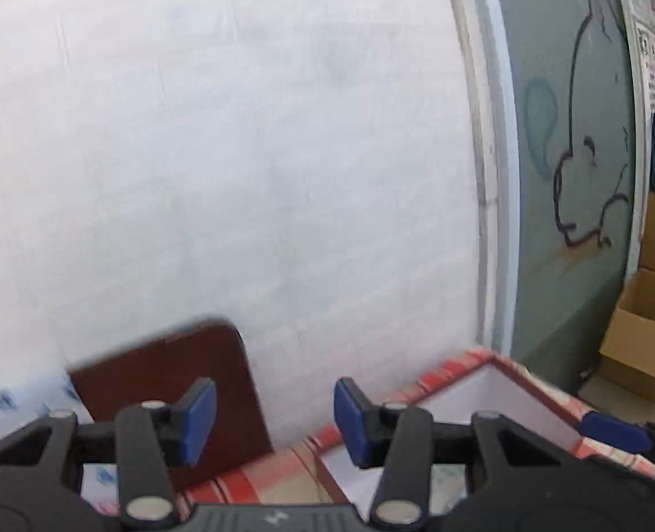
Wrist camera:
> Looking at this photo, is the surface at (366, 433) farther from the camera than the surface at (357, 361)?
nope
> What distance separates the surface at (85, 320) from the camera? Reply in plain English.
Roughly 42.4 centimeters from the viewpoint.
> The surface at (149, 301) — depth? Reply in plain English.
It's 46.4 centimeters away.
> Work out how far the surface at (196, 37) is from the camera's viewpoint. Reply in plain English.
It's 41.4 centimeters away.
> farther from camera: the surface at (68, 209) than the surface at (406, 333)?
nope
> Measure how far the surface at (406, 333) and the surface at (149, 301) are from each other. Reply in plain English.
It comes to 43.9 centimeters.
